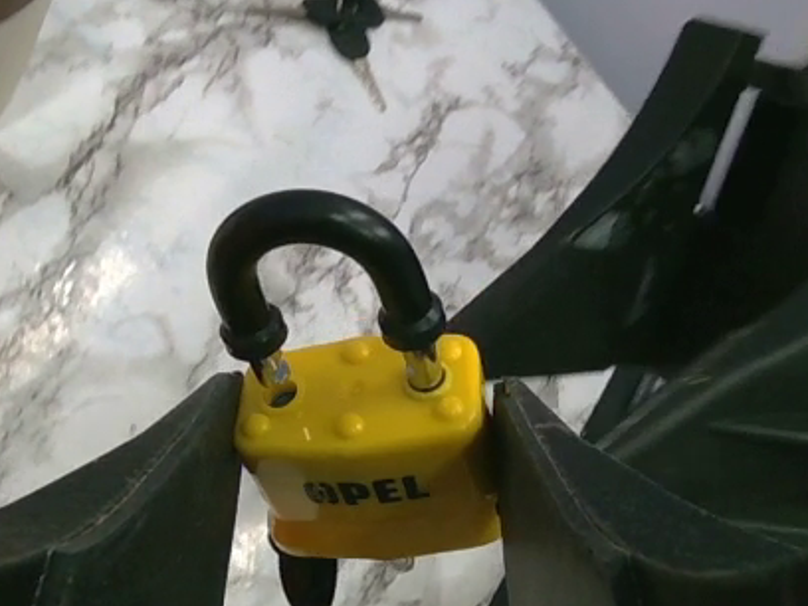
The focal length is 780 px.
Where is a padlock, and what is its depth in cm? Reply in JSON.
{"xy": [361, 432], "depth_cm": 12.8}
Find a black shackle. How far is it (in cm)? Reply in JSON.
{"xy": [315, 218], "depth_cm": 10.8}
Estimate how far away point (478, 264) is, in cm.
48.7
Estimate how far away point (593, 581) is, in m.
0.066
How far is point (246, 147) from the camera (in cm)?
41.8
